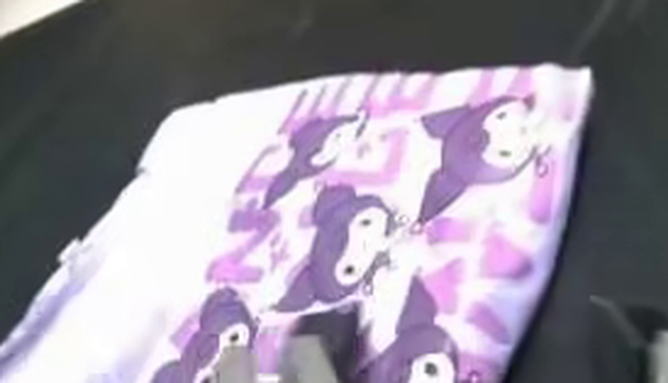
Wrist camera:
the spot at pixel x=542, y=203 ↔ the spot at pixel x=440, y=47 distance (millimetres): 151
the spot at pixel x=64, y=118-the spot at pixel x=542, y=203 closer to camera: spot at pixel x=542, y=203
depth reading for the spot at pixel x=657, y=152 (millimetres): 252
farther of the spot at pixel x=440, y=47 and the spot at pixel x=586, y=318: spot at pixel x=440, y=47
